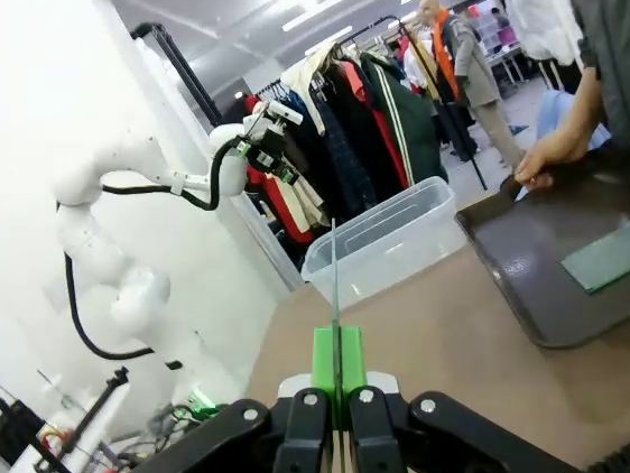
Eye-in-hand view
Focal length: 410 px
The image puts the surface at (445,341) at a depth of 1.7ft.
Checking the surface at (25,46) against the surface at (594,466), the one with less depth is the surface at (594,466).
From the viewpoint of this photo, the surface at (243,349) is 7.0ft away.
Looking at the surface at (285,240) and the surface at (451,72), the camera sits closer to the surface at (285,240).
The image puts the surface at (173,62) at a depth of 6.8ft.
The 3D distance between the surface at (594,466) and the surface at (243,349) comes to 6.7ft.
